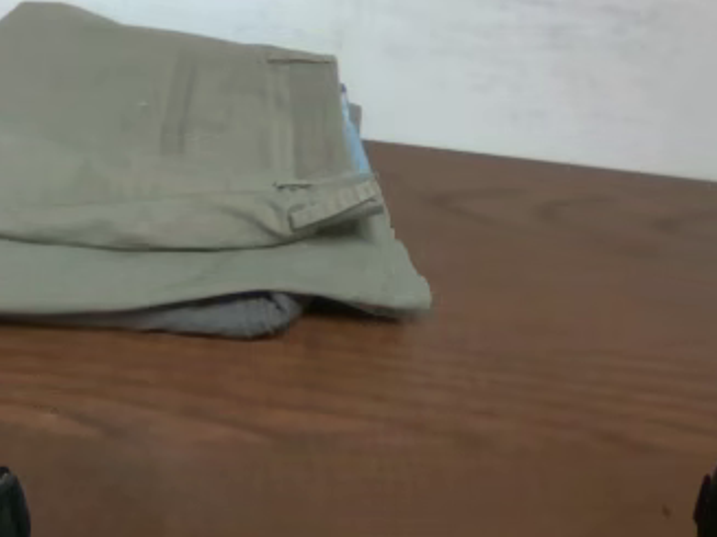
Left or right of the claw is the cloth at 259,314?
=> left
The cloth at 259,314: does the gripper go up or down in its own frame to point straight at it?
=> down
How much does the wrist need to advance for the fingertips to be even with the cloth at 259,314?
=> 238 millimetres
